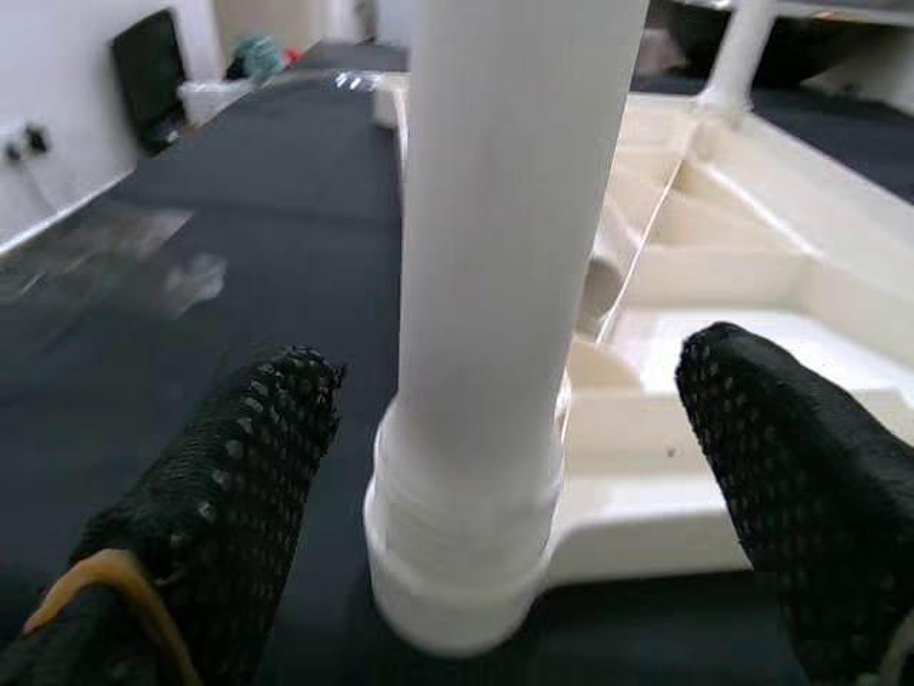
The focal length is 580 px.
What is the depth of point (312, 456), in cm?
9.1
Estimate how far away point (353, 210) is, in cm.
39.5
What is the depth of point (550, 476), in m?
0.137
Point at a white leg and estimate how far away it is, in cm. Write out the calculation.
Pixel: (724, 93)
Endpoints: (720, 47), (758, 62)
Apparent span = √((758 − 720)² + (62 − 47)²) = 41 px
Physical span ≈ 4.0 cm
Distance = focal length × physical span / apparent span = 580 × 4.0 / 41 = 56.6 cm
